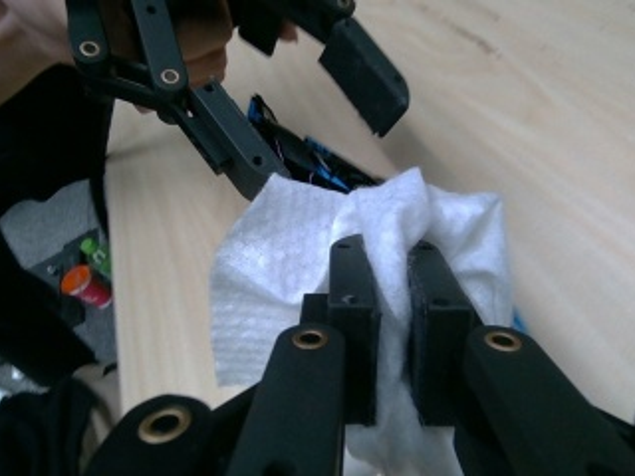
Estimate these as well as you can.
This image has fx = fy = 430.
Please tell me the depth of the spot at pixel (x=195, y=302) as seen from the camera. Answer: ~217 millimetres
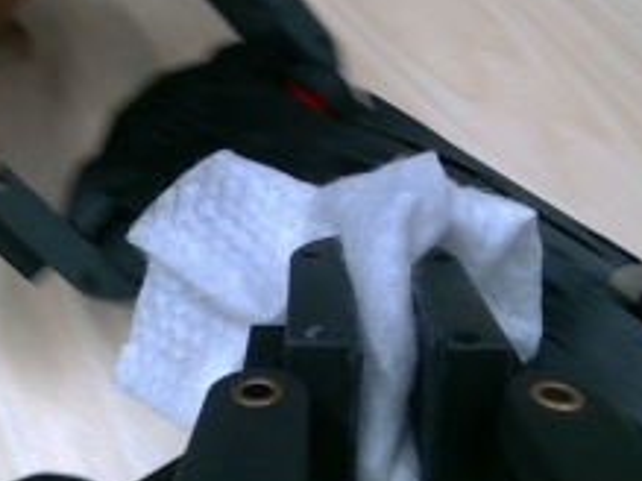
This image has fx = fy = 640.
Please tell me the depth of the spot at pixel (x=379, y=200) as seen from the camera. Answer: ~90 millimetres
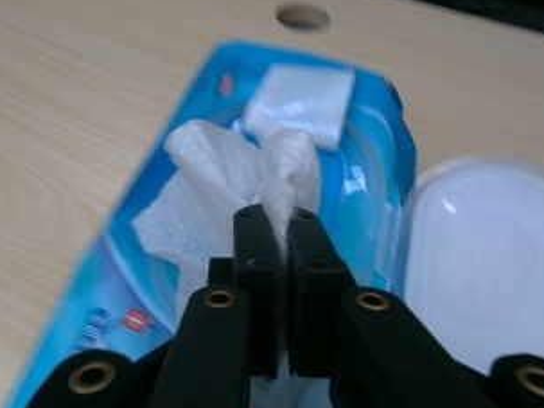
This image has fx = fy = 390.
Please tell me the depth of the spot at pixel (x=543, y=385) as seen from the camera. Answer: ~56 millimetres
